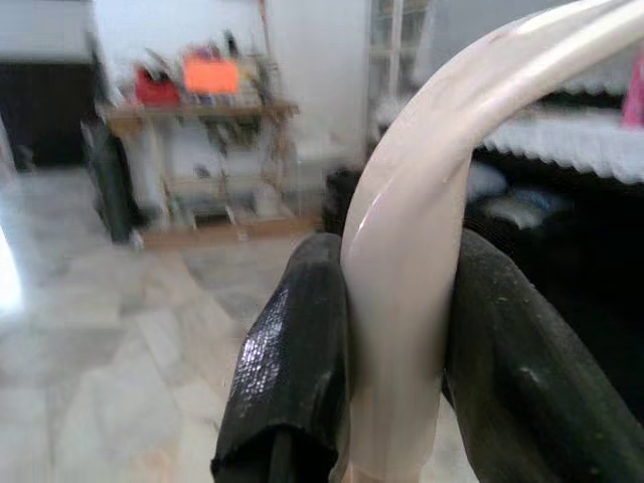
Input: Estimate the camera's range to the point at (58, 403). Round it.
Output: 112 cm
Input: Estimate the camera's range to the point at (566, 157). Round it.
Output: 117 cm
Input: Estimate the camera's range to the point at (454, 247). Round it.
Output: 7 cm
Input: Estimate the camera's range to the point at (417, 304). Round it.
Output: 7 cm
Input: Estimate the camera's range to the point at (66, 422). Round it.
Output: 106 cm
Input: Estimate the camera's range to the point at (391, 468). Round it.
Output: 10 cm
